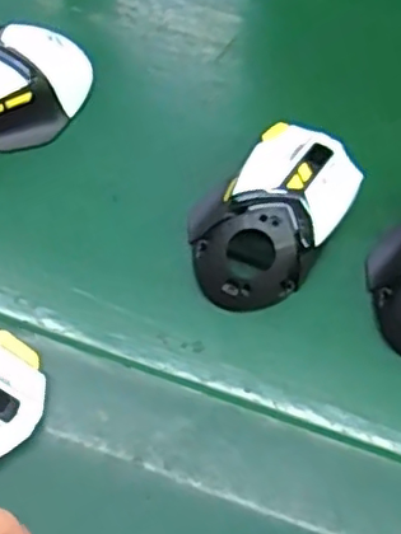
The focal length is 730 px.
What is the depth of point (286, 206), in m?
0.394
